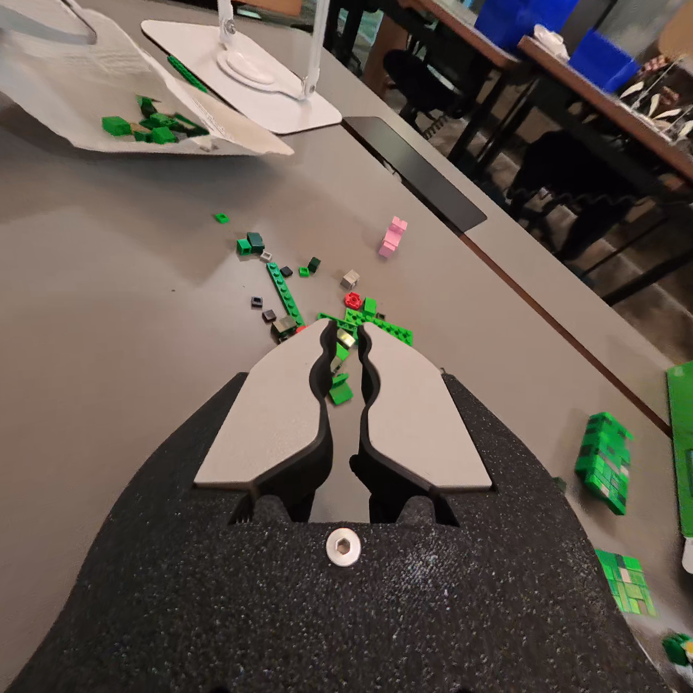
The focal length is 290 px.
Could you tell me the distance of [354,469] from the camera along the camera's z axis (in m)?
0.184

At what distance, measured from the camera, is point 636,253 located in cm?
300.2

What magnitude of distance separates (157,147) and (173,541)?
256 millimetres

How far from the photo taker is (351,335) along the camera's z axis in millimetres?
235

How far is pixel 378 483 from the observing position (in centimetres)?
7.2

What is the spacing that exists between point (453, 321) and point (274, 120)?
32.4 cm

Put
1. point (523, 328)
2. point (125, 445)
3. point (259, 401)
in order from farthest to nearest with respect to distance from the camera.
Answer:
point (523, 328) > point (125, 445) > point (259, 401)

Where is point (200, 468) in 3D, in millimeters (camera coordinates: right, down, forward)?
(-33, 28, 65)

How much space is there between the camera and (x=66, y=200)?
20.4 centimetres

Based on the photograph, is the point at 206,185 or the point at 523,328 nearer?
the point at 206,185

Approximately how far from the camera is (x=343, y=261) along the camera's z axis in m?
0.280

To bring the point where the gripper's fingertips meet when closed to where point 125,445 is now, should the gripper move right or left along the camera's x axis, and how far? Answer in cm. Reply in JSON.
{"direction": "left", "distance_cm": 11.4}

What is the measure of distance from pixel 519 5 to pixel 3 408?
1910 mm

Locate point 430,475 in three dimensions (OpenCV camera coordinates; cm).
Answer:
(1.9, 2.9, 6.5)

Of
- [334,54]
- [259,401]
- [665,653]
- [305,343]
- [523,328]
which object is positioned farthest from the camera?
[334,54]

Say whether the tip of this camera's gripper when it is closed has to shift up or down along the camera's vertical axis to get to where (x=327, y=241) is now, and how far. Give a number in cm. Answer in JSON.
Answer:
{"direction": "up", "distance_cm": 9.3}

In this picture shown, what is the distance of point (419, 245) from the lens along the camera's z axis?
1.127 ft

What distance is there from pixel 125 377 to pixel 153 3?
1.818ft

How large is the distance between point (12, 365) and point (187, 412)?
0.086 metres

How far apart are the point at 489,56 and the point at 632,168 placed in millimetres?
726

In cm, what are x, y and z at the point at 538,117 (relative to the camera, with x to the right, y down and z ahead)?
(195.0, -233.2, 295.6)

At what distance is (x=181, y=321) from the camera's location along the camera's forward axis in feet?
0.630

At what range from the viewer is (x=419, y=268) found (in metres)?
0.321

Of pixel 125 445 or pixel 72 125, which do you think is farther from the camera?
pixel 72 125

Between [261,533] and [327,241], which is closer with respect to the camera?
[261,533]

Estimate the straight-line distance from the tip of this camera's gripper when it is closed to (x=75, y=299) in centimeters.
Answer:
16.7

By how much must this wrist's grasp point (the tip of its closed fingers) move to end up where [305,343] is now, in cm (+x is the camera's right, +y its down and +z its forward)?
(-1.5, 0.9, -3.5)
